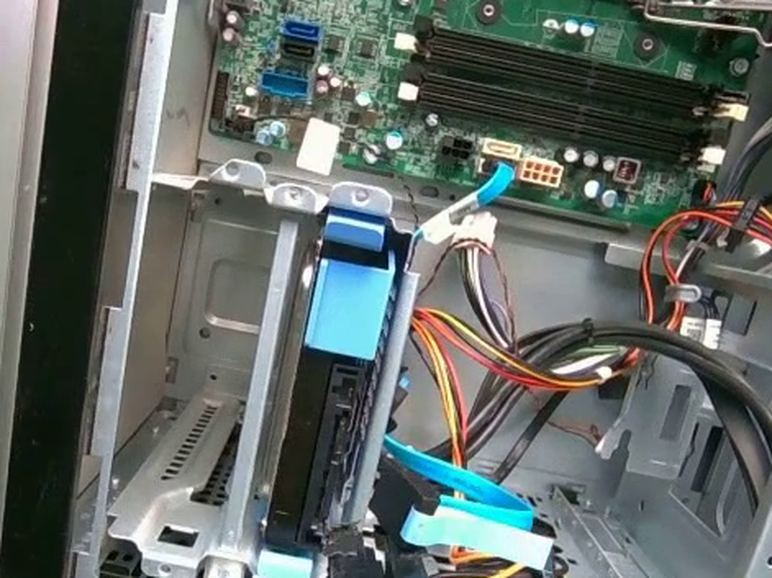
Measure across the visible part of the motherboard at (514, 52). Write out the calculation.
Real size: about 24.6 cm
Opposite edges: (222, 6), (743, 88)
Size in the image = sqrt((743 - 222)^2 + (88 - 6)^2) = 527 px
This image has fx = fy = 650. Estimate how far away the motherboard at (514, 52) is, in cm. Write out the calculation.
Distance = focal length * real size / size in the image = 650 * 24.6 / 527 = 30.3 cm
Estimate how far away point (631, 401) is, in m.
0.290
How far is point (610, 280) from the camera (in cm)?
33.4
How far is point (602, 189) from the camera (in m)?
0.309
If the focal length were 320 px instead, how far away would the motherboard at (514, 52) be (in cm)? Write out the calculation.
Distance = focal length * real size / size in the image = 320 * 24.6 / 527 = 14.9 cm
